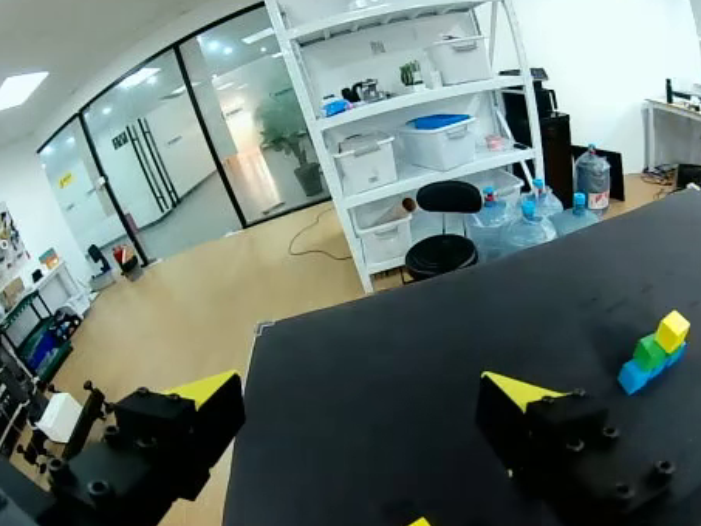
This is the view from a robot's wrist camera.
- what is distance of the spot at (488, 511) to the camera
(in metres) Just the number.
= 0.226
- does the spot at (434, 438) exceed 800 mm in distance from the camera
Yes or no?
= No.
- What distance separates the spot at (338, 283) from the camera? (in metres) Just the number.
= 2.060
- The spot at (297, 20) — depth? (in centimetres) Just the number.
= 146.6
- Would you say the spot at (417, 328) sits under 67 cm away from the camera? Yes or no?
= Yes.
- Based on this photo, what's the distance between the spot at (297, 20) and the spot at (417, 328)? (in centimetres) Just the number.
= 182.5
